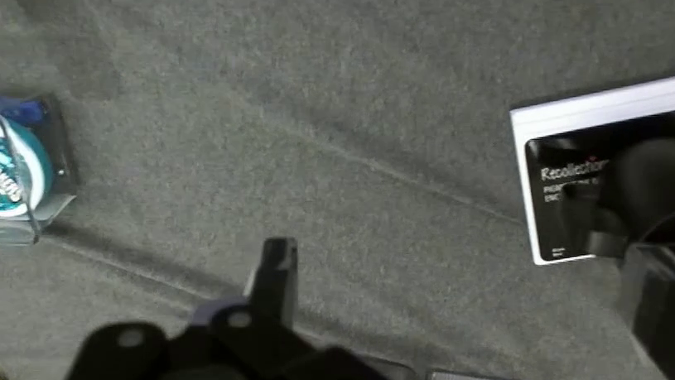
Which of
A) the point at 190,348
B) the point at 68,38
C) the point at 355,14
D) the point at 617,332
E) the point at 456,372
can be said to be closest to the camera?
the point at 190,348

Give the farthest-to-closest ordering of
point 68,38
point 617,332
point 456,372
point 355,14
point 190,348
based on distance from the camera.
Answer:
point 456,372
point 617,332
point 68,38
point 355,14
point 190,348

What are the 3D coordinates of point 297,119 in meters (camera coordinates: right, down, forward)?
(-0.029, -0.052, 0.452)

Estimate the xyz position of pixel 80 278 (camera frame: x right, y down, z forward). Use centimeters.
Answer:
(-22.7, 7.9, 54.3)

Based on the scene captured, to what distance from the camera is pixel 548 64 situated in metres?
0.406

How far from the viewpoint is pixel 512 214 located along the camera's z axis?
1.503ft

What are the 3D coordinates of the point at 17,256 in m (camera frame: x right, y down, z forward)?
(-0.281, 0.059, 0.542)

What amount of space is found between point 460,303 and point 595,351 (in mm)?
121

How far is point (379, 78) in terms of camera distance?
1.407 ft

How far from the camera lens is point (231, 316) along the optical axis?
0.376 feet

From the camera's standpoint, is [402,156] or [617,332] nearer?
[402,156]

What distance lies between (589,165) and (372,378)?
1.213 feet

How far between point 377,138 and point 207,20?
146mm

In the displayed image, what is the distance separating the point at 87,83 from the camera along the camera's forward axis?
0.463 metres

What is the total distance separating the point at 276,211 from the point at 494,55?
20.5 cm

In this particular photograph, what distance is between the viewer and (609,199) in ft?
1.215

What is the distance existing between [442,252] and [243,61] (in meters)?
0.212

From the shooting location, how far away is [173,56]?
1.457ft

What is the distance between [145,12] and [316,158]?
159mm

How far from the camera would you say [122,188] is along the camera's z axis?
0.497 metres

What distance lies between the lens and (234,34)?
43.1cm

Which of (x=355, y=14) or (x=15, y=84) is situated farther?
(x=15, y=84)

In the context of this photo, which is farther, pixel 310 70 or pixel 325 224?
pixel 325 224
